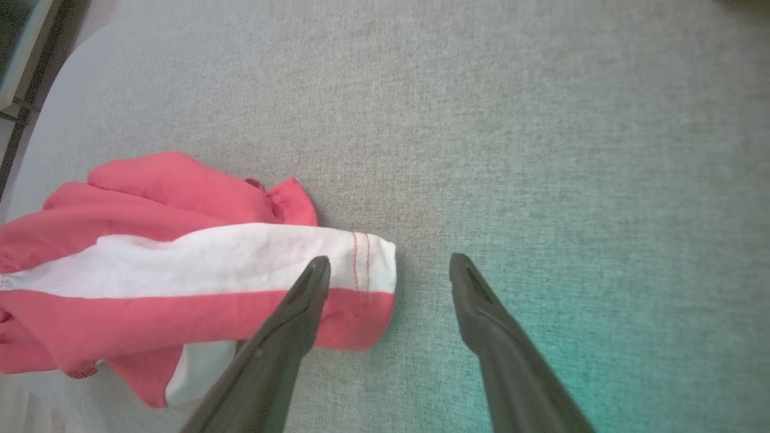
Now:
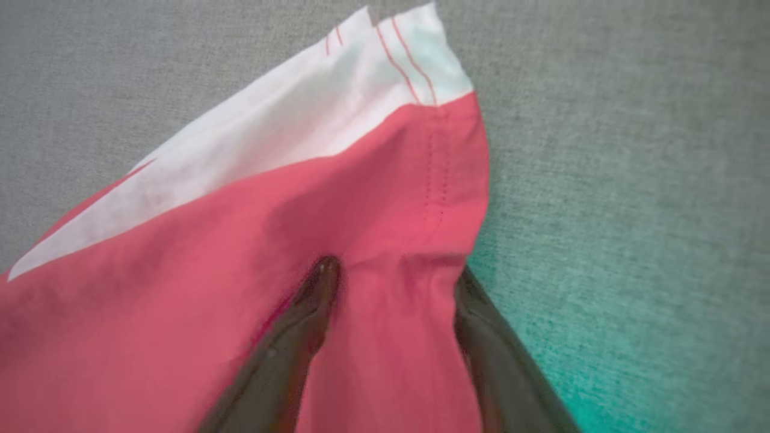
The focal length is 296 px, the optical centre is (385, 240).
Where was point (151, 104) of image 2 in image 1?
[187, 47]
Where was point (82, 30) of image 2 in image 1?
[146, 39]
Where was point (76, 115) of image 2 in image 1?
[140, 77]
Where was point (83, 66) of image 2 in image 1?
[146, 53]
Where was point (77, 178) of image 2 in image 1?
[137, 108]
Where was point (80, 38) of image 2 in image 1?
[145, 43]
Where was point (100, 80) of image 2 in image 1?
[157, 54]
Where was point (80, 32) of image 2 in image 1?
[145, 41]
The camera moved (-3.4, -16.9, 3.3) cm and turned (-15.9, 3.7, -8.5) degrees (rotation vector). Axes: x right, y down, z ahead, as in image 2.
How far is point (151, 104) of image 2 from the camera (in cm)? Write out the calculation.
Match in image 1: (187, 47)
Lens distortion: small
Corrected for the turn = (187, 47) rotated by (15.9, -3.7, 8.5) degrees = (140, -162)
Shift in y = -162 − 104 = -266 px
Pixels from centre = -162 − 240 = -402 px
Depth = (focal length × move down − pixels from centre × move ahead) ÷ shift = (296 × (-16.9) − (-402) × 3.3) ÷ (-266) = (-5002.4 − (-1326.6)) ÷ (-266) = -3675.8 ÷ (-266) = 13.8 cm
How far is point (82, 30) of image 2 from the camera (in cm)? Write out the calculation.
Match in image 1: (146, 39)
Lens distortion: too large to triangulate
Depth ≈ 15.5 cm
